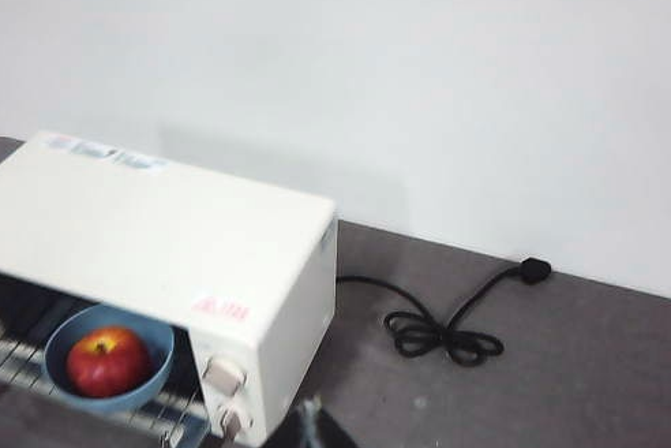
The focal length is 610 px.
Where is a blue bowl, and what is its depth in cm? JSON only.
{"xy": [109, 402], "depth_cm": 54.1}
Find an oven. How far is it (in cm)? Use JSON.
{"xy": [157, 253], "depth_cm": 56.1}
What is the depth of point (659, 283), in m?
0.80
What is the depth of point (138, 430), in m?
0.68
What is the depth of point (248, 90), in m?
0.81
